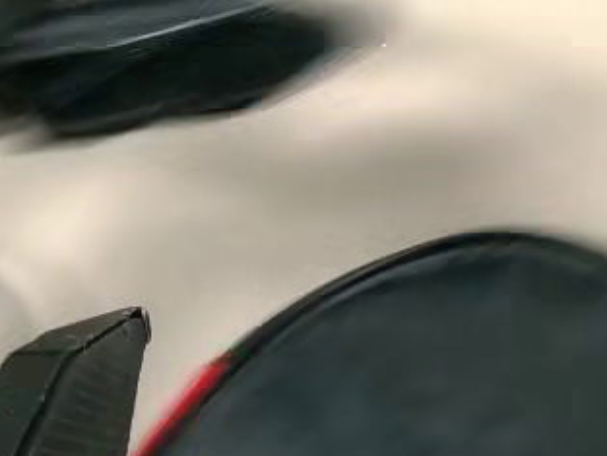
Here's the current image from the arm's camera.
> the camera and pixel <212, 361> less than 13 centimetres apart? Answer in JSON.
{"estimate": false}
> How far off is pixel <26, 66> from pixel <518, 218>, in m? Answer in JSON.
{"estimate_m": 0.158}
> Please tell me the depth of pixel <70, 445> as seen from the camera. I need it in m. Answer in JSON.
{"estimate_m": 0.075}
